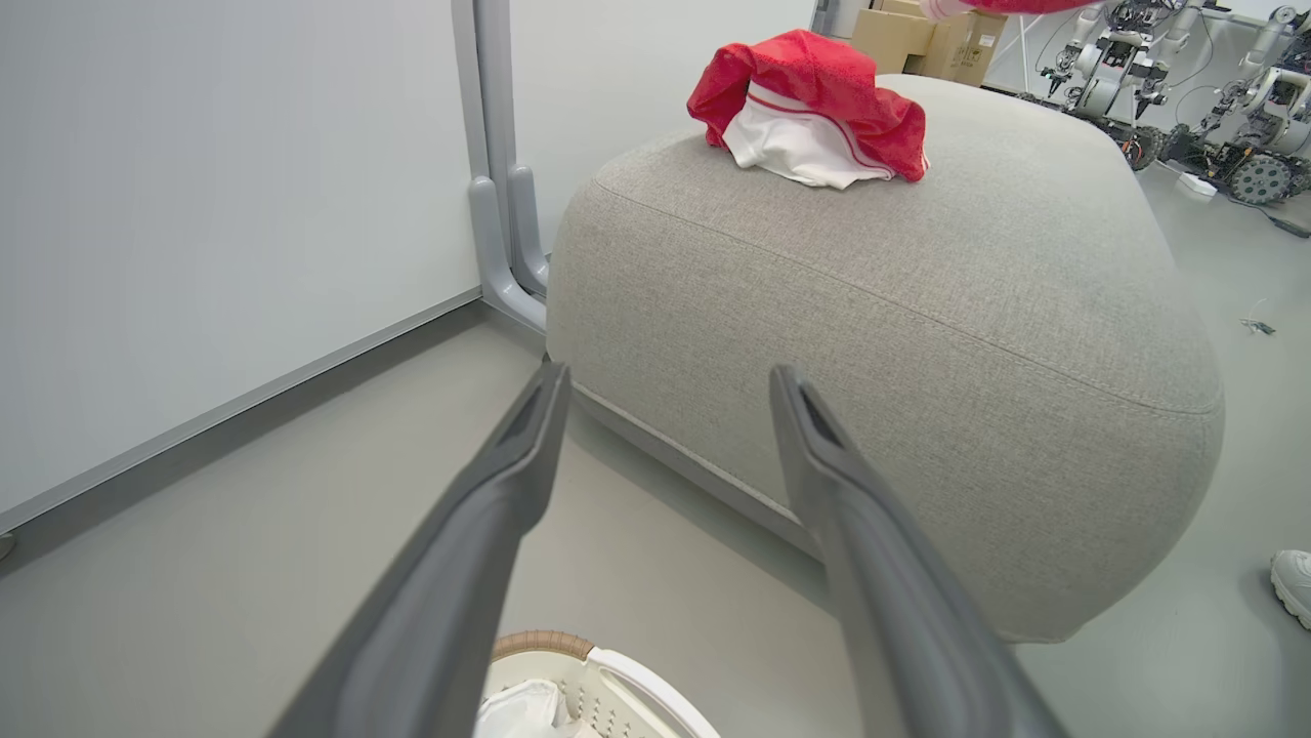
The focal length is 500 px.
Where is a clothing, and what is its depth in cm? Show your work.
Pixel: (831, 129)
Edges: (701, 77), (923, 139)
Size in the image = √((923 - 701)² + (139 - 77)²) = 230 px
True size ≈ 19.4 cm
Distance = focal length · true size / size in the image = 500 · 19.4 / 230 = 42.2 cm
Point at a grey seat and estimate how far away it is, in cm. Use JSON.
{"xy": [967, 295], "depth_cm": 33.5}
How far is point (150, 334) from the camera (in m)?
0.440
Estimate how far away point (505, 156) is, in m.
0.670
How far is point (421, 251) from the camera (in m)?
0.635
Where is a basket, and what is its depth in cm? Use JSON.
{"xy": [535, 654], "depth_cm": 32.7}
